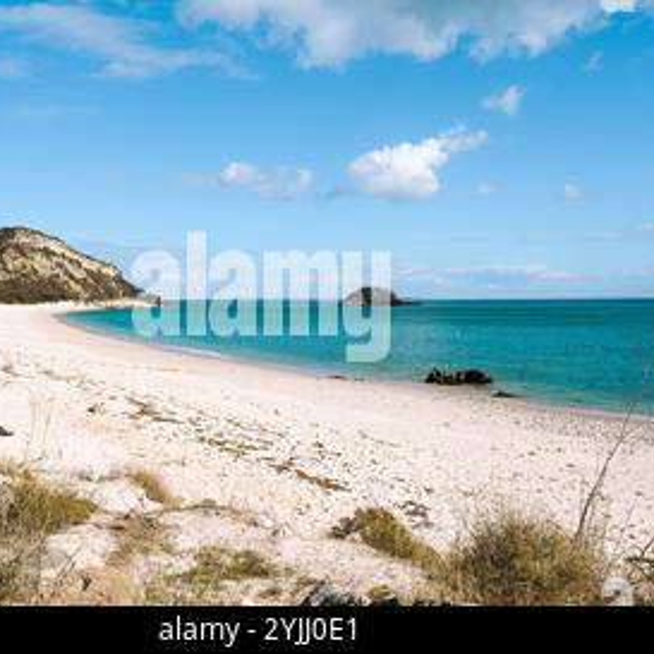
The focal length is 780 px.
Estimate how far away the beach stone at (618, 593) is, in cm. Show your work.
Edges: (601, 593), (635, 593)
Real size: about 21.4 cm
Apparent size = 635 - 601 = 34 px
Depth = focal length * real size / apparent size = 780 * 21.4 / 34 = 490.9 cm
